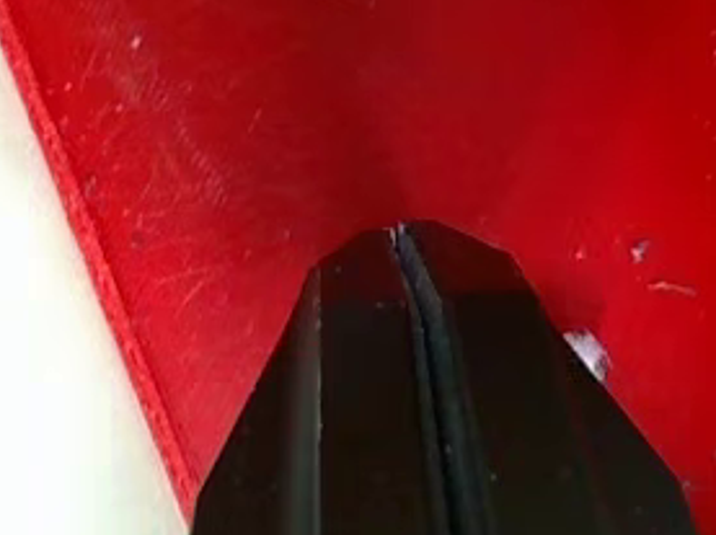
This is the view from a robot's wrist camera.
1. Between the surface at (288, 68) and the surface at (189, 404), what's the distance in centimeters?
4.0
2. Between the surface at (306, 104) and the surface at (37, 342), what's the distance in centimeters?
4.1
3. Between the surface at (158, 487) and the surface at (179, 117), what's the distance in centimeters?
4.4
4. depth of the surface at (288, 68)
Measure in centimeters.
10.9
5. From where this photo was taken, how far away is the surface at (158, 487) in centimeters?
12.2
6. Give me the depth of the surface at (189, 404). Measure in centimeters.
11.8
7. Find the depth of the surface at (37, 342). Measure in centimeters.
11.6
